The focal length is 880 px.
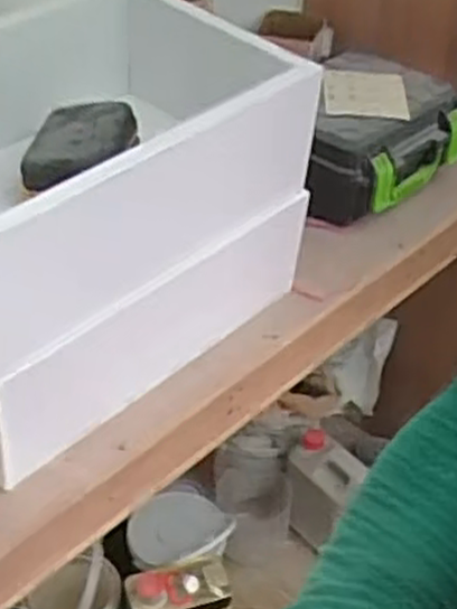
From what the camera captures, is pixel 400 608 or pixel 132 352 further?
pixel 132 352

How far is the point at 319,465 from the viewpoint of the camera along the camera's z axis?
1.736 meters

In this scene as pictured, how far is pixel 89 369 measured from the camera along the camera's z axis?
902mm

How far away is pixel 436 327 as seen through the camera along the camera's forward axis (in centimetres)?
188.3

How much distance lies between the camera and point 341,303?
1.131m

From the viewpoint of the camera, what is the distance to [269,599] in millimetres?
1816

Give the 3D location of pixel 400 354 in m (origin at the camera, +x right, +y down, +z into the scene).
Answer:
(0.371, 0.109, 1.893)

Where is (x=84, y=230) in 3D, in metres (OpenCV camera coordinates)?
(-0.125, -0.063, 0.785)

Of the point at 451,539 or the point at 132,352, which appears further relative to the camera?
the point at 132,352

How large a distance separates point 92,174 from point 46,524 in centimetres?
35.4

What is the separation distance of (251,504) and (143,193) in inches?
47.46

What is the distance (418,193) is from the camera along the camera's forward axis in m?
1.308

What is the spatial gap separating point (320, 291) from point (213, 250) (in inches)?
9.17

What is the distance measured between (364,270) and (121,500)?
45.7cm

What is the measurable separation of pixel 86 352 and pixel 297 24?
0.856m

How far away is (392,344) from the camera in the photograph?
1.843 m

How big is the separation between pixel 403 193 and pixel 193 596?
727 mm

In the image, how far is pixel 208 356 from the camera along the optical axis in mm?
1020

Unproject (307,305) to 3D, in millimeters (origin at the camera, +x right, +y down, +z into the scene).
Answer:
(100, 2, 1116)

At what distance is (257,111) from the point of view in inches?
34.47
